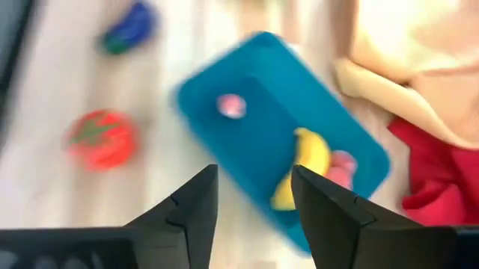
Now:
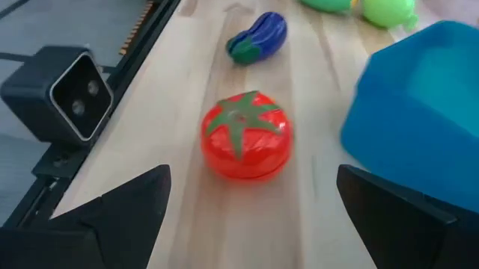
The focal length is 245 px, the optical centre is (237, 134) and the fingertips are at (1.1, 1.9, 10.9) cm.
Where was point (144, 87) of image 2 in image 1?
[34, 86]
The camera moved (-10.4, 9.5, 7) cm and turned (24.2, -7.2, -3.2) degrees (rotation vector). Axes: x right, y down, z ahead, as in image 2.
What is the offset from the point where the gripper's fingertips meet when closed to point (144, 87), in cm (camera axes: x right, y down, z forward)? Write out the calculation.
In image 1: (34, 86)
Lens distortion: small
Corrected for the turn = (34, 86) rotated by (-24.2, 7.2, 3.2) degrees = (81, 181)
Parallax in y = 181 − 87 = 94 px
Pixels from centre = 181 − 134 = 47 px
Depth = (focal length × move down − pixels from centre × move ahead) ÷ parallax = (245 × 9.5 − 47 × 7) ÷ 94 = (2327.5 − 329) ÷ 94 = 1998.5 ÷ 94 = 21.3 cm
Right of the camera = (x − centre x) × depth ÷ focal length = (144 − 237) × 21.3 ÷ 245 = -8.1 cm
Down from the camera = (y − centre y) × depth ÷ focal length = (87 − 134) × 21.3 ÷ 245 = -4.1 cm
Offset = (right, down, depth) − fingertips = (-8.1, -4.1, 21.3) − (1.1, 1.9, 10.9) = (-9.2, -6.0, 10.4) cm
Between the fingers? no
